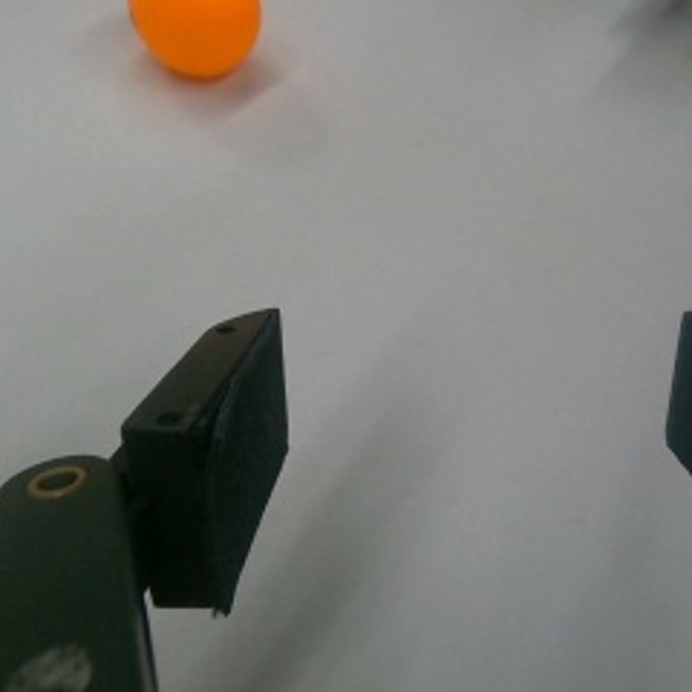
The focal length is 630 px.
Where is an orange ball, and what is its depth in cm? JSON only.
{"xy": [197, 33], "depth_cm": 18.8}
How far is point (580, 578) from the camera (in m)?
0.150
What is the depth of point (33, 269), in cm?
16.3
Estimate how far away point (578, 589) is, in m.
0.149
